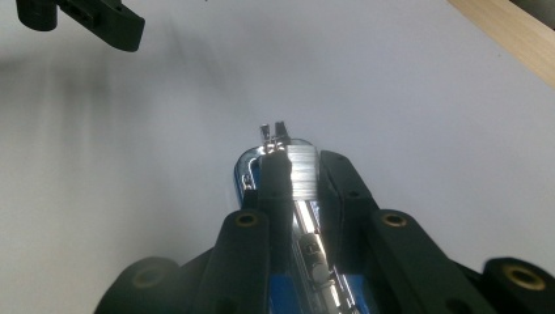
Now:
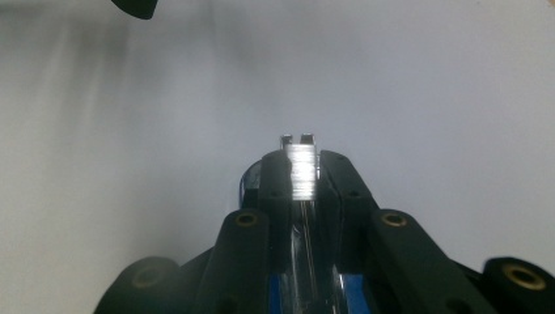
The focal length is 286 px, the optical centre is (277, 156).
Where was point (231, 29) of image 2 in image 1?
[198, 55]
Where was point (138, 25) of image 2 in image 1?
[116, 65]
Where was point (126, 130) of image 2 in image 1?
[123, 151]
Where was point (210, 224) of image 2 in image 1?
[211, 211]
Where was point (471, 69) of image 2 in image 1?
[399, 57]
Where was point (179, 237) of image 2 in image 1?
[188, 225]
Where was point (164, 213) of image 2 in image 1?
[171, 210]
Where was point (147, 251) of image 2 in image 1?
[163, 242]
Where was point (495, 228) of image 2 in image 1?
[433, 170]
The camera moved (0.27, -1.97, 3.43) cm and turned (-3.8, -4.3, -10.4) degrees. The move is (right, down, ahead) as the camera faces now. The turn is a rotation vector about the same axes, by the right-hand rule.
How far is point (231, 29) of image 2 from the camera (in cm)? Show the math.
Same point in image 1: (198, 55)
Lens distortion: small
Corrected for the turn = (198, 55) rotated by (3.8, 4.3, 10.4) degrees = (240, 24)
Shift in x = 240 - 231 = 9 px, too small to triangulate
Depth by eye ~ 22.9 cm
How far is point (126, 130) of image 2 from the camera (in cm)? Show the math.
Same point in image 1: (123, 151)
Lens distortion: small
Corrected for the turn = (123, 151) rotated by (3.8, 4.3, 10.4) degrees = (154, 108)
Shift in x = 154 - 126 = 28 px
Pixels from centre = 154 - 277 = -123 px
Depth = (focal length * move right - pixels from centre * move ahead) / shift = (286 * 0.27 - (-123) * 3.43) / 28 = (77.22 - (-421.89)) / 28 = 499.11 / 28 = 17.8 cm
